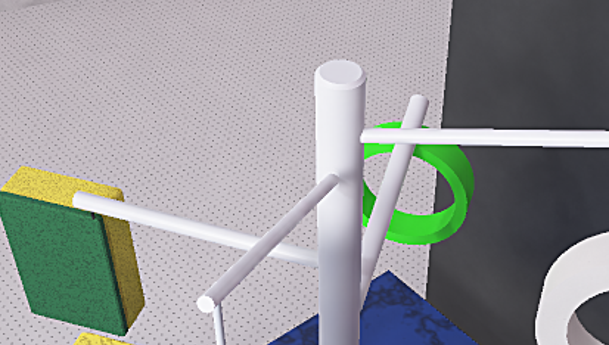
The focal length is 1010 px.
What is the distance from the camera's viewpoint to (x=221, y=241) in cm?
57.3

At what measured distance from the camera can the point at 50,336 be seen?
1802 mm

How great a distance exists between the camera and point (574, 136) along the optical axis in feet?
1.474

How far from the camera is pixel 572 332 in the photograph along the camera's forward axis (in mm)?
512

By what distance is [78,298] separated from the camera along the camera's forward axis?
26.03 inches

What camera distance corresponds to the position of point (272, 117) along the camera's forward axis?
227.5cm

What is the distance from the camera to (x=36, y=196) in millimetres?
622

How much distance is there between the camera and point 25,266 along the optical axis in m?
0.658

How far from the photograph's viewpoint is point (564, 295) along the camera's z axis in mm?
482
